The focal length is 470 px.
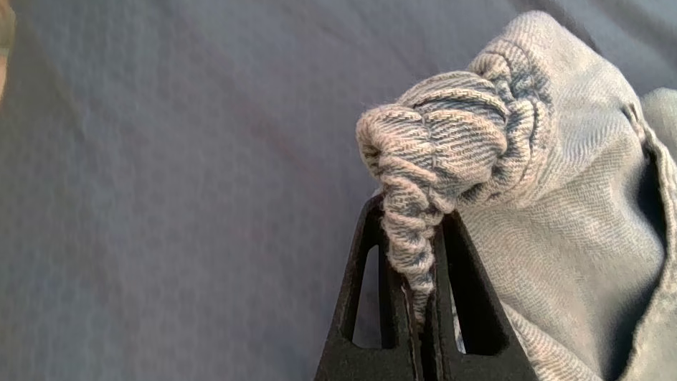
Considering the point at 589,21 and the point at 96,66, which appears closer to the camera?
the point at 96,66

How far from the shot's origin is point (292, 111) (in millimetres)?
207

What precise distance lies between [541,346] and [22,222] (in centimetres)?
19.3

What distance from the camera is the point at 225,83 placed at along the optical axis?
203mm

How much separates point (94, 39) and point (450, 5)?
0.526ft

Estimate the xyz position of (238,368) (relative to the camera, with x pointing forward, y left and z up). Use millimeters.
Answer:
(172, 37, -67)

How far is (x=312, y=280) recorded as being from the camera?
0.625 ft

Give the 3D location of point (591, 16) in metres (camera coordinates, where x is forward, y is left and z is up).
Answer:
(0.271, -0.149, 0.102)

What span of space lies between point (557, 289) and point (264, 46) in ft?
0.530

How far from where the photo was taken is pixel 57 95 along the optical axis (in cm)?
18.5

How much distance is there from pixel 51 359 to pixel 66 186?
0.061m

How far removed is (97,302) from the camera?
0.170 m

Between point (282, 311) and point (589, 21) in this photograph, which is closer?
point (282, 311)

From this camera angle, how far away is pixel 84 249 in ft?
0.571

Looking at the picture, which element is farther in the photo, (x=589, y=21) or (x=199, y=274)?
(x=589, y=21)

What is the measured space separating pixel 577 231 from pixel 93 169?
18.9 centimetres

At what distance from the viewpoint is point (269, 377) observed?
0.174m

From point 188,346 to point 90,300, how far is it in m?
0.038

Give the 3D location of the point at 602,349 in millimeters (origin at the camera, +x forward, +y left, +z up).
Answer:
(193, -116, -69)

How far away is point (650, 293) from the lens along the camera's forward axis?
192mm

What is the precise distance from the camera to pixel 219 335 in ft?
0.573
